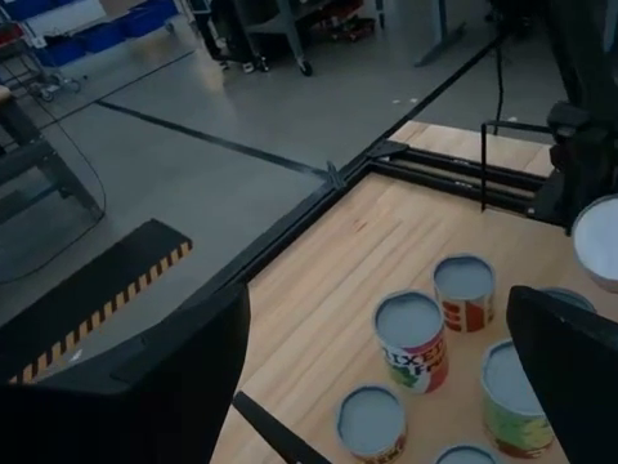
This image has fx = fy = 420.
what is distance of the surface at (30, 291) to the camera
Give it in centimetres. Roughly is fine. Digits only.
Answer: 234
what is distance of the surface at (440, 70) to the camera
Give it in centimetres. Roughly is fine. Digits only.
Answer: 315
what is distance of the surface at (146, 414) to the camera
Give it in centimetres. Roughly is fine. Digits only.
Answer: 6
